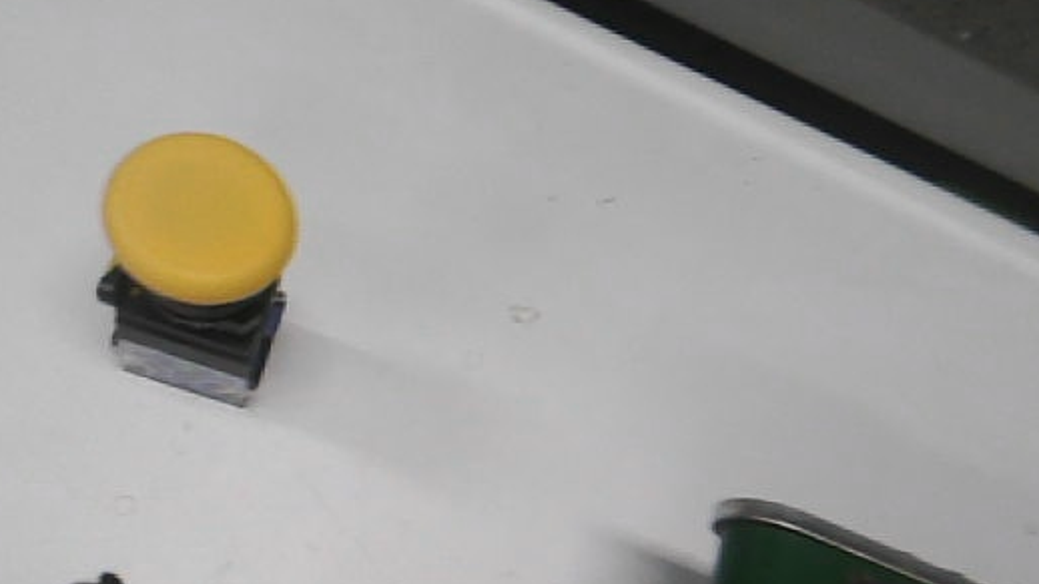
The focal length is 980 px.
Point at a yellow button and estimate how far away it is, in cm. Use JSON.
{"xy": [199, 215], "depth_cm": 19.9}
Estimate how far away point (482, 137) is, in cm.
31.3
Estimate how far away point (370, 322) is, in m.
0.283
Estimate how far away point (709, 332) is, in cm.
31.4
